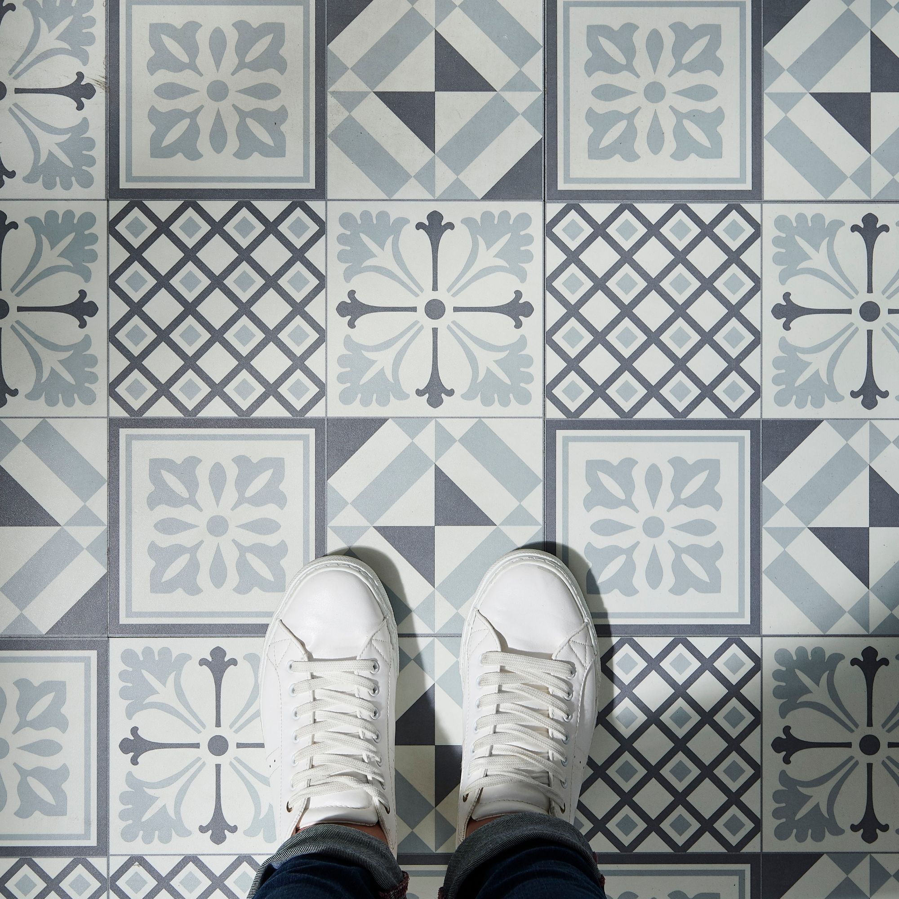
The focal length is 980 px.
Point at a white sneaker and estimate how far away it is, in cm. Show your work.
Pixel: (332, 698)
Endpoints: (330, 558), (332, 820)
Apparent size = √((332 - 330)² + (820 - 558)²) = 262 px
True size ≈ 21.5 cm
Depth = focal length · true size / apparent size = 980 · 21.5 / 262 = 80.4 cm
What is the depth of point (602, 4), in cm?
80.5
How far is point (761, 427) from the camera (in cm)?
81.8
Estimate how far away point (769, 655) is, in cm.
82.4
